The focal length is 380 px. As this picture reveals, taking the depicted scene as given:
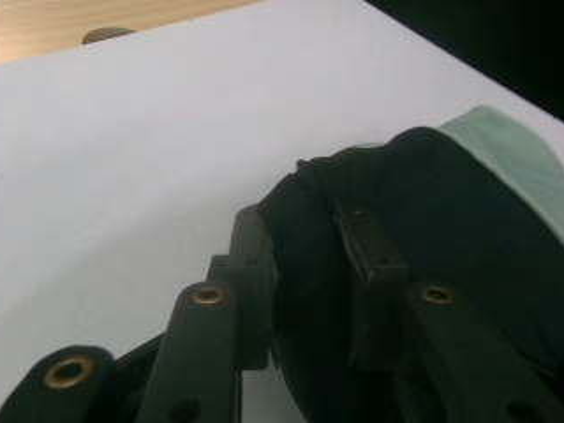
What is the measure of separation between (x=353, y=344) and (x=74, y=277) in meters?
0.108

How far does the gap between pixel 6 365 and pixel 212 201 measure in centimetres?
10.0

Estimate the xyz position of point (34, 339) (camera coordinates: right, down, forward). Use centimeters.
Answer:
(-8.3, 4.3, 12.3)

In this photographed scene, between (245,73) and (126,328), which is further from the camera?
(245,73)

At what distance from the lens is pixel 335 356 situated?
0.087 m

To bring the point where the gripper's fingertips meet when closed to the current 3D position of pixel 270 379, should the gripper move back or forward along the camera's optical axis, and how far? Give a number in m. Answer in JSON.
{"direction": "forward", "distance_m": 0.023}

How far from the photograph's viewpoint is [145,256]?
0.153 m

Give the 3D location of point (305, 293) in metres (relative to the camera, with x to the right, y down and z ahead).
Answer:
(0.005, 0.019, 0.090)

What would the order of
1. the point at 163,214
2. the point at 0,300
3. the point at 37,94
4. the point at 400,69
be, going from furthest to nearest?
the point at 400,69
the point at 37,94
the point at 163,214
the point at 0,300

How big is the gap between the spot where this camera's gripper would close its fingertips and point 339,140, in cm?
13.8

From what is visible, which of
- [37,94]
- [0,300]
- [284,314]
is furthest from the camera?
[37,94]

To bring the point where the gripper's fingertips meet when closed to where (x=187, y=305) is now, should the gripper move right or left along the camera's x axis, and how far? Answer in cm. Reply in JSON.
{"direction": "left", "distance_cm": 2.2}

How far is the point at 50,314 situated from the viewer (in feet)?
0.423

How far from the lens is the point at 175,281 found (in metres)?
0.150

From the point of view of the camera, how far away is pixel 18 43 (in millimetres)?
240

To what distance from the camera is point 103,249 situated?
0.149 metres

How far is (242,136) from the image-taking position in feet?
0.700

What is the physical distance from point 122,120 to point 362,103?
6.37 inches

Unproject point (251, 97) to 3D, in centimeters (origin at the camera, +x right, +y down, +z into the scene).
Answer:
(-2.0, -7.1, 23.8)

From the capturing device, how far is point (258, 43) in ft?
0.924

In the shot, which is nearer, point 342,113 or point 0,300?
point 0,300

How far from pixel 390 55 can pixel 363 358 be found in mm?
310

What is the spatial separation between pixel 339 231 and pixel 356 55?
0.848 ft

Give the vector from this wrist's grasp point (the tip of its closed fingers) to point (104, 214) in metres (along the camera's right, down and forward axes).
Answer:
(-0.081, -0.005, 0.046)

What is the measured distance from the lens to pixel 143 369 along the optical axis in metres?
0.065

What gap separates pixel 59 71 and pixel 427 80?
274 millimetres

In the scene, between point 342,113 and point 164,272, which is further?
point 342,113
